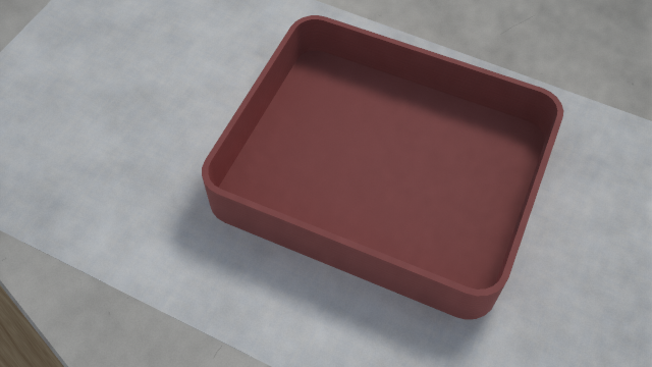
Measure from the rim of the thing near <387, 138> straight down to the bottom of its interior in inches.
~1.4in
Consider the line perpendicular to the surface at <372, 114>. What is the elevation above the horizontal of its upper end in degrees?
~90°
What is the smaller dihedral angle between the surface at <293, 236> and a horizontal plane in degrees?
~90°
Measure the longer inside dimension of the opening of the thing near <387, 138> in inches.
~7.8in
